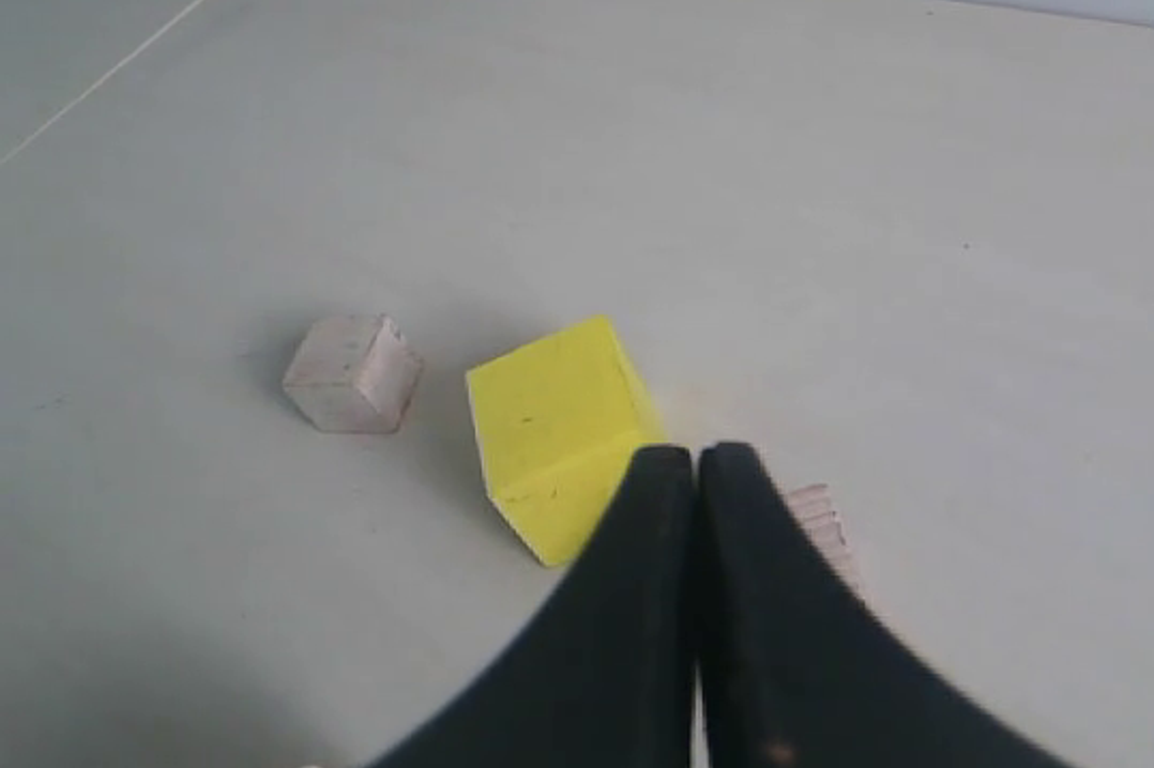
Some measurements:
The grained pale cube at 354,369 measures six centimetres across.
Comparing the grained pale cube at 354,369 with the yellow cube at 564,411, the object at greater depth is the grained pale cube.
